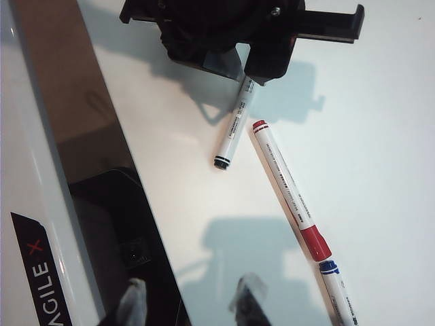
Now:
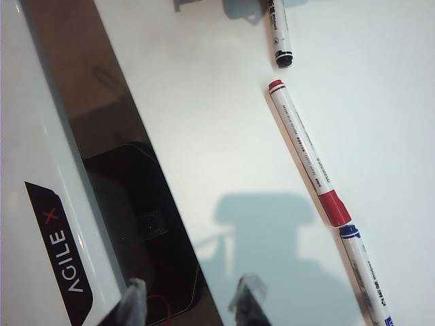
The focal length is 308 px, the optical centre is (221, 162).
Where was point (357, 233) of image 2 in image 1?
[336, 269]
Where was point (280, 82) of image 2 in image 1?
[263, 122]
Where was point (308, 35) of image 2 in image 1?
[290, 79]
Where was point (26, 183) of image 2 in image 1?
[12, 213]
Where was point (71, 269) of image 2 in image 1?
[53, 303]
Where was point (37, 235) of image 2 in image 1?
[21, 268]
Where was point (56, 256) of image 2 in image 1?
[38, 289]
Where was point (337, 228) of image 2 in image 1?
[317, 263]
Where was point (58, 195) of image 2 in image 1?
[43, 227]
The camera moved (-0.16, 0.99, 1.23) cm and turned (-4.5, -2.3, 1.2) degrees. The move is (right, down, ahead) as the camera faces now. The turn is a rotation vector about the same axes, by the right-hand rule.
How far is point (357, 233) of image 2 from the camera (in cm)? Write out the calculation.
Match in image 1: (336, 269)
Lens distortion: small
Without the rotation = (336, 269) rotated by (4.5, 2.3, -1.2) degrees = (349, 242)
Disparity in y = 242 - 233 = 9 px, too small to triangulate
Depth ≈ 27.4 cm
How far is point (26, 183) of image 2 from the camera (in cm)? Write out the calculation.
Match in image 1: (12, 213)
Lens distortion: small
Without the rotation = (12, 213) rotated by (4.5, 2.3, -1.2) degrees = (32, 192)
Disparity in y = 192 - 183 = 9 px, too small to triangulate
Depth ≈ 29.9 cm
